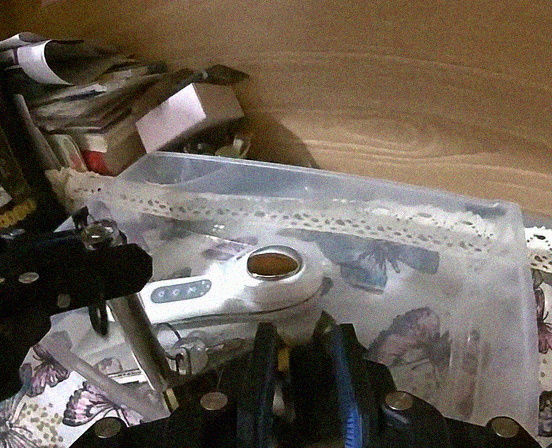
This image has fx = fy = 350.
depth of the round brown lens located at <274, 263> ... 197 millimetres
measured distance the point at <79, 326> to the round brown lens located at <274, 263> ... 152 millimetres
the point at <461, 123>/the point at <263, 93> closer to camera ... The point at <461, 123>
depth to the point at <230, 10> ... 272 millimetres
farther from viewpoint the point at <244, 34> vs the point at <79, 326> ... The point at <244, 34>
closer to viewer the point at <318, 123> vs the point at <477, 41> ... The point at <477, 41>
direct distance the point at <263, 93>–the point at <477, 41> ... 198 millimetres
